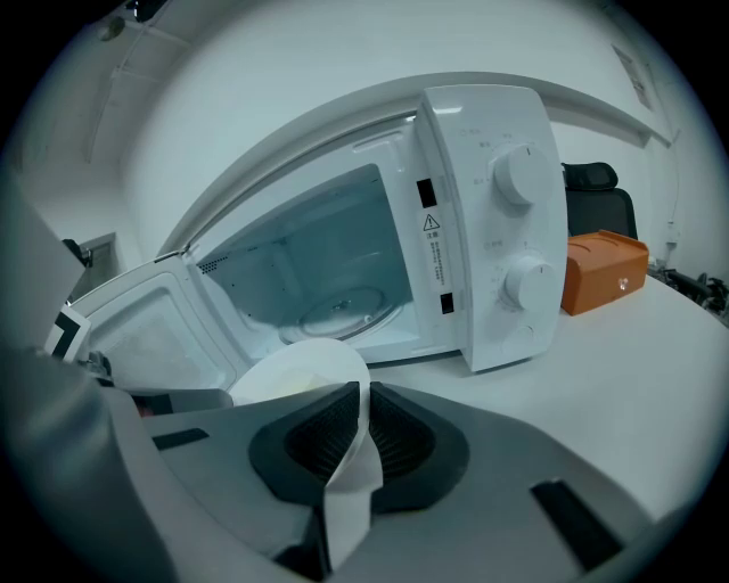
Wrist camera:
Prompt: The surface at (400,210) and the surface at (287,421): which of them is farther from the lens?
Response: surface at (400,210)

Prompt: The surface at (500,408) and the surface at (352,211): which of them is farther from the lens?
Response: surface at (352,211)

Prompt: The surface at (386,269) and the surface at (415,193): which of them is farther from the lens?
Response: surface at (386,269)

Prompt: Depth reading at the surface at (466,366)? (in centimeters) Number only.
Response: 17.9

